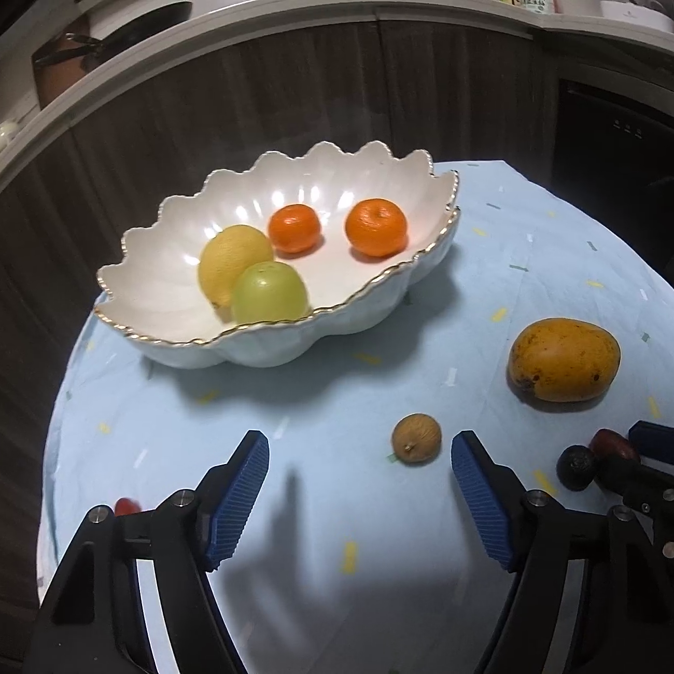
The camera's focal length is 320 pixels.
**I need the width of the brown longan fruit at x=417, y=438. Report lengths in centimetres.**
about 2.2 cm

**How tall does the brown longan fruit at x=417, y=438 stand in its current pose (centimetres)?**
about 1.7 cm

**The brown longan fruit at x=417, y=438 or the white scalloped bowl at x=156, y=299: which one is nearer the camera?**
the brown longan fruit

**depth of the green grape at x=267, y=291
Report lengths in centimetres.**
about 16.9 cm

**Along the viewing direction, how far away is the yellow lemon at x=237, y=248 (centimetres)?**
about 19.0 cm

